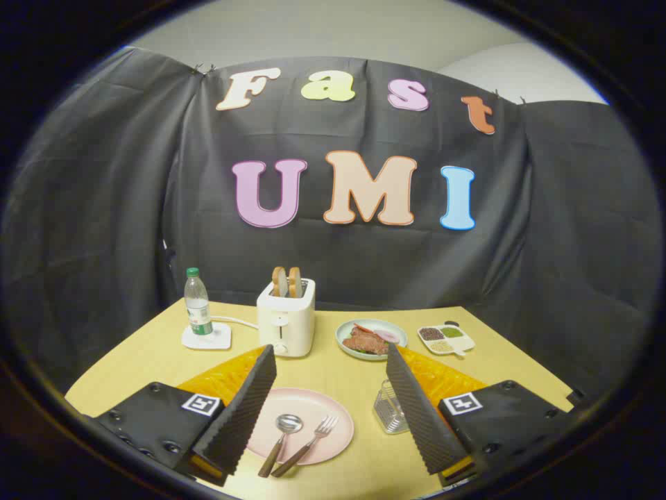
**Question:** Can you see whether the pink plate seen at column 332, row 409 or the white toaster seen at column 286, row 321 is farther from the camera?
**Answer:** The white toaster.

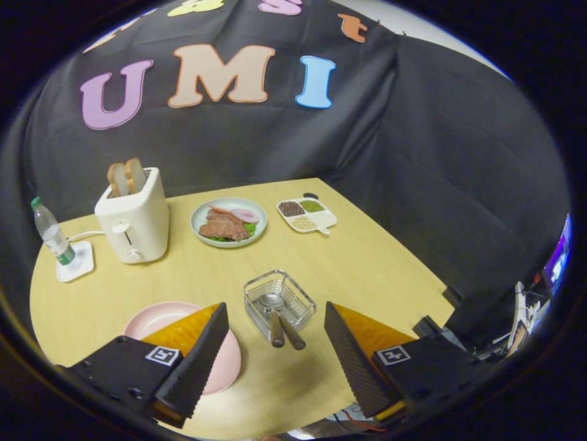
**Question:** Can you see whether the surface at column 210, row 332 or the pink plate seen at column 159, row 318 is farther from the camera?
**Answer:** The pink plate seen at column 159, row 318.

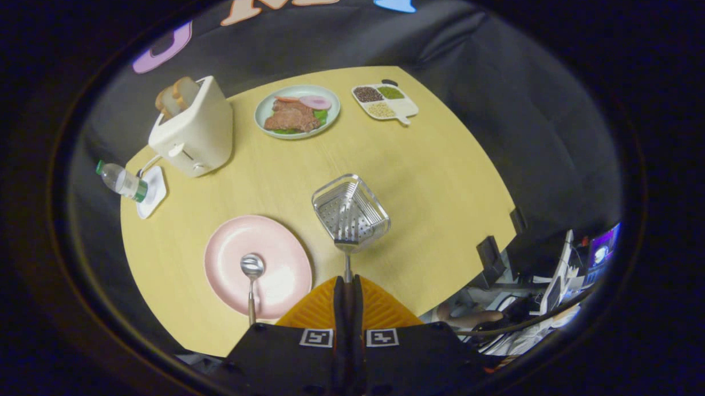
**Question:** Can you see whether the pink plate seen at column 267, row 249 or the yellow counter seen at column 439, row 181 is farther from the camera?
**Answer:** The yellow counter.

